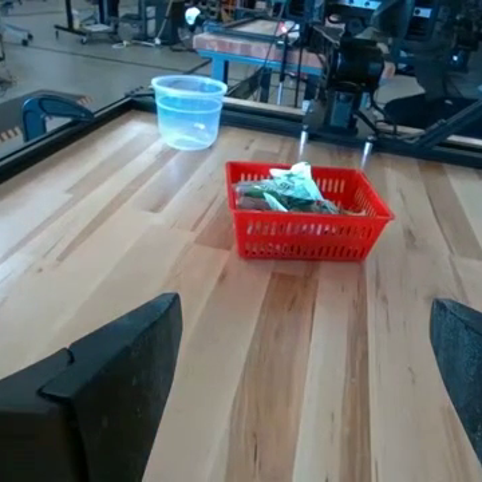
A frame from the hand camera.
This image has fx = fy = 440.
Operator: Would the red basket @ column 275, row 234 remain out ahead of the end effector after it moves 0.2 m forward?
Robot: yes
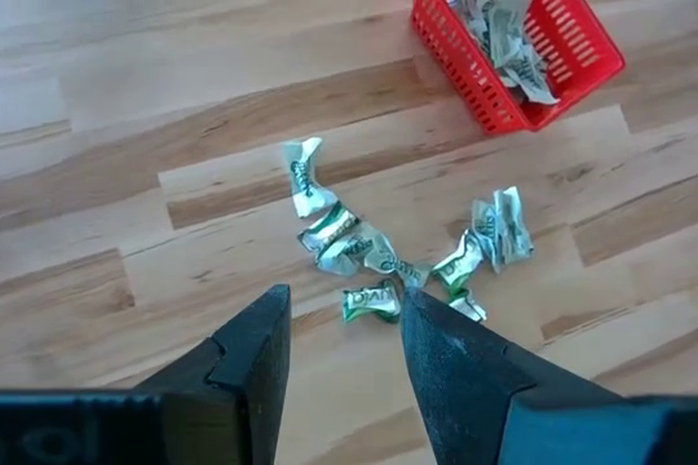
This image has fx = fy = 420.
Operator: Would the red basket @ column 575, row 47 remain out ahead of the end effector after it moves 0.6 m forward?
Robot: no
